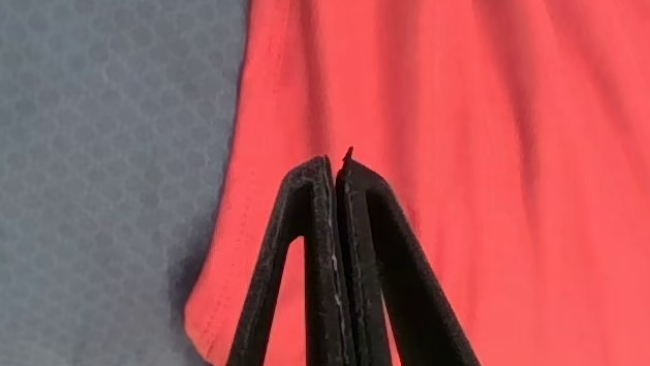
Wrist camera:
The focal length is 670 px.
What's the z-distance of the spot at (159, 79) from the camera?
It's about 21.1 cm away.
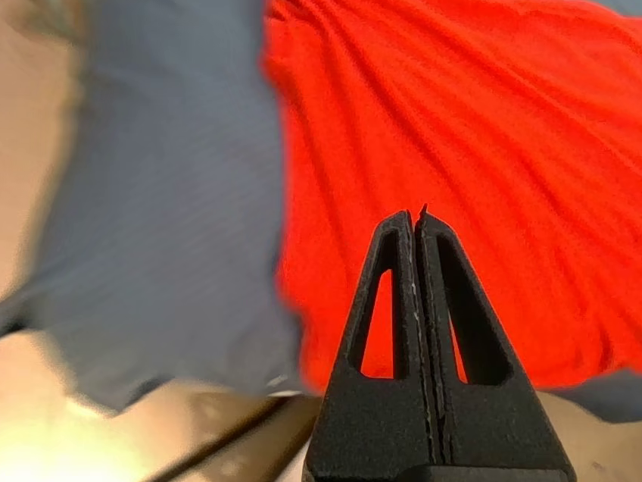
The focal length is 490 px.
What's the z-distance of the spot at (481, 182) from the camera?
It's about 42.4 cm away.
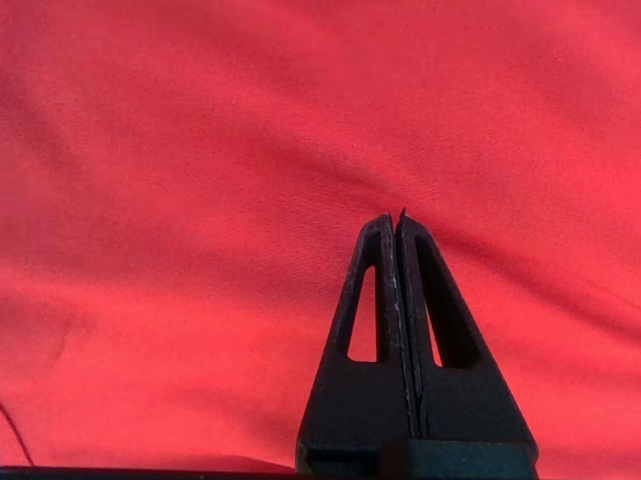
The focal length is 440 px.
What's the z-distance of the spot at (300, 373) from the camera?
It's about 16.6 cm away.
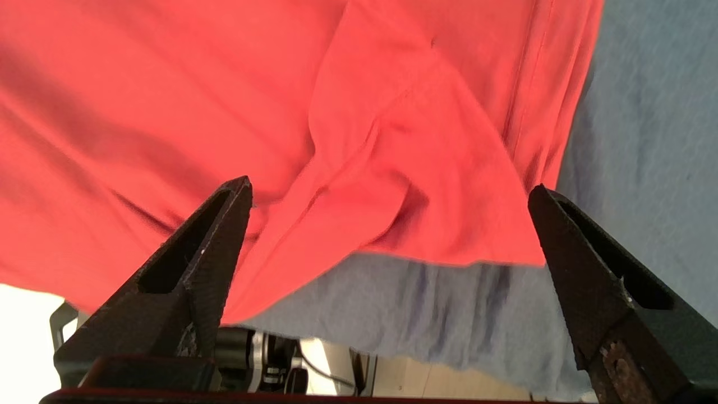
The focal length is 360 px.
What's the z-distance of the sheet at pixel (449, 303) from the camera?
It's about 22.3 cm away.
